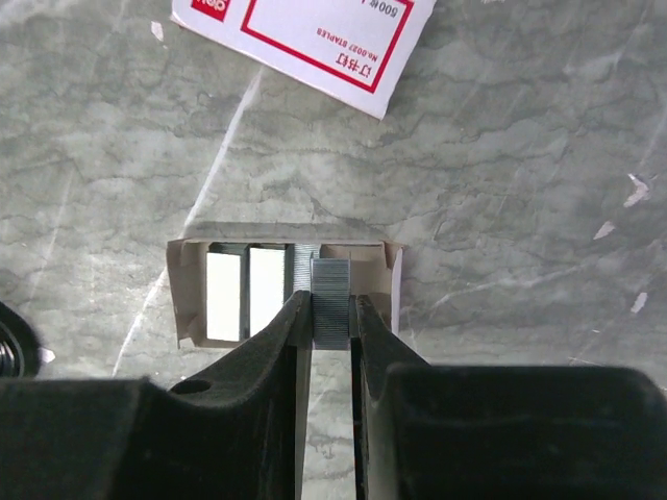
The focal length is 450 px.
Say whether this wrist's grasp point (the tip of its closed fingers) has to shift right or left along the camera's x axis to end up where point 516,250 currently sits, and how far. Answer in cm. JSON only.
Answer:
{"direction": "right", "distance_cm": 6.4}

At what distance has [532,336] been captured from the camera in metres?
0.165

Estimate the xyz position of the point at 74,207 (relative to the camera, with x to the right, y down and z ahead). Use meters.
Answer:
(-0.092, -0.015, 0.163)

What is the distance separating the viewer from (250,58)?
0.470 ft

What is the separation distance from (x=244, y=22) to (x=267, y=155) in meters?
0.041

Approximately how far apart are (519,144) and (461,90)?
0.086ft

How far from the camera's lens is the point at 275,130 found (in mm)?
149

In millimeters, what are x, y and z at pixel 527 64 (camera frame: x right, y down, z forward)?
(60, -58, 137)

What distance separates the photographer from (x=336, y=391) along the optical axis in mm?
178

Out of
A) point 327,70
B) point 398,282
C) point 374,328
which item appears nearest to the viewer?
point 374,328

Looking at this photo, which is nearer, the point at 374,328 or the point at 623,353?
the point at 374,328

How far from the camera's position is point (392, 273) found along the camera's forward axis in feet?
0.505

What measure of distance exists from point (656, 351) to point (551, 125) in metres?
0.095

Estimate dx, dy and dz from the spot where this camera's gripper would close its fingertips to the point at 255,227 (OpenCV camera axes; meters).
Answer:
(-0.027, -0.026, 0.010)

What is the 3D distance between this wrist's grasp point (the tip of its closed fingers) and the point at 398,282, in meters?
0.024

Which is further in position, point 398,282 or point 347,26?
point 398,282

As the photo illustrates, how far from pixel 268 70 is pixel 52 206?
9.1cm

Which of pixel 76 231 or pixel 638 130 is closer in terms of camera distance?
pixel 638 130

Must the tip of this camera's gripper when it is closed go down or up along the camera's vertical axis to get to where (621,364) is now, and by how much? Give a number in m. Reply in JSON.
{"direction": "down", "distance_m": 0.025}

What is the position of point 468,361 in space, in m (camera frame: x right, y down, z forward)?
(0.051, 0.043, 0.170)

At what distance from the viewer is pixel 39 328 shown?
17.9 centimetres

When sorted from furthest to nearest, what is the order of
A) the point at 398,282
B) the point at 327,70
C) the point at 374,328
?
the point at 398,282 > the point at 327,70 > the point at 374,328

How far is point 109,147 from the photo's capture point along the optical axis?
155 millimetres

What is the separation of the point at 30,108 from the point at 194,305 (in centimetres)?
8.5

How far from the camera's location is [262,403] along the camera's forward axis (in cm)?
6.4

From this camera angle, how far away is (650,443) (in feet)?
0.098

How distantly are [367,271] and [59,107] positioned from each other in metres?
0.116
